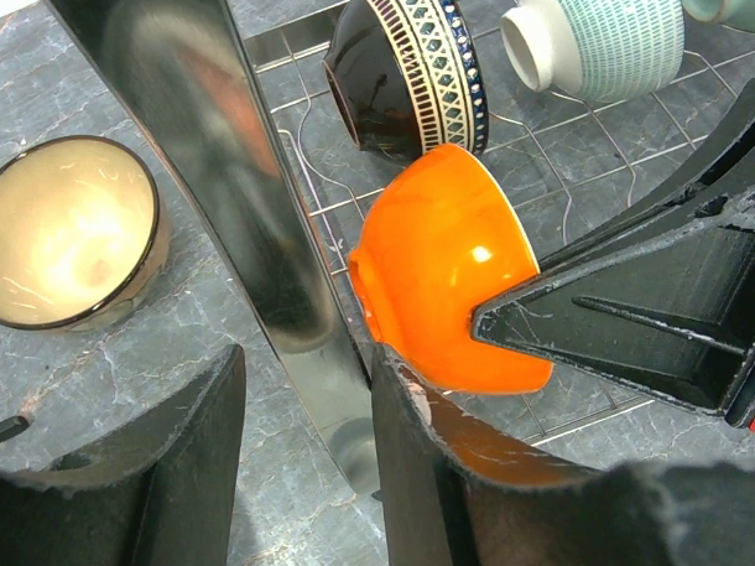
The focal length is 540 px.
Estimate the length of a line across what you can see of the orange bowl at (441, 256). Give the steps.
Actual size: about 9.7 cm
Edge pixels: (400, 173), (495, 393)
Apparent size = sqrt((495 - 400)^2 + (393 - 173)^2) = 240 px
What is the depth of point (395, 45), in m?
0.246
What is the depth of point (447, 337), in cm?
20.2
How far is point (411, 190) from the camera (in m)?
0.212
